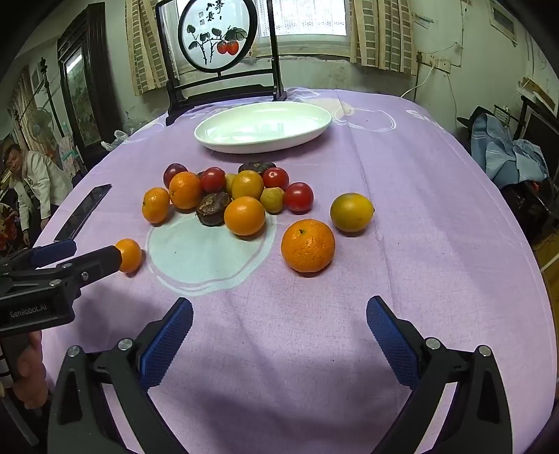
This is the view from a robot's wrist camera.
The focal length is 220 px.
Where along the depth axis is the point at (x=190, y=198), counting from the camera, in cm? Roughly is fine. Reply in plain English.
From the viewpoint of this photo, the point at (x=190, y=198) is 23 centimeters away.
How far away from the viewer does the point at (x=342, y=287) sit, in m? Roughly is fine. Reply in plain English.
Seen from the camera, the point at (x=342, y=287) lies at a depth of 0.16 meters.
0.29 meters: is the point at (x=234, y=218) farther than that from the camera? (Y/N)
N.
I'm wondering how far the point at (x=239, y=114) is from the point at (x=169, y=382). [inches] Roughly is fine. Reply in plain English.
distance from the point at (x=169, y=382) to the point at (x=239, y=114) is roughly 19 inches
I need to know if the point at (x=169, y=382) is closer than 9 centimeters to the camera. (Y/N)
N.
